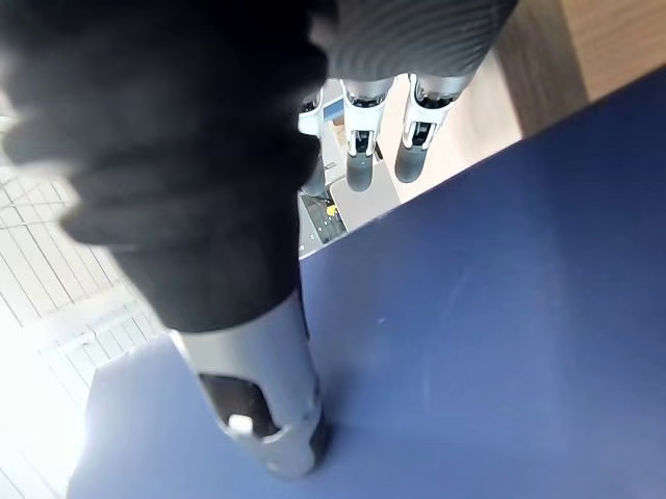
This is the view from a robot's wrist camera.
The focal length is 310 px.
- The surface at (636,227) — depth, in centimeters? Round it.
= 8
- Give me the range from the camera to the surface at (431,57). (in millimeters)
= 85
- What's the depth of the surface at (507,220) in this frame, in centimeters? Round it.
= 11
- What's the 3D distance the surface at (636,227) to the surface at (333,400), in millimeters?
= 97
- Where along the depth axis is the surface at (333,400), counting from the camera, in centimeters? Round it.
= 10
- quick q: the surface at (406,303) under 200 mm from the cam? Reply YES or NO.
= YES
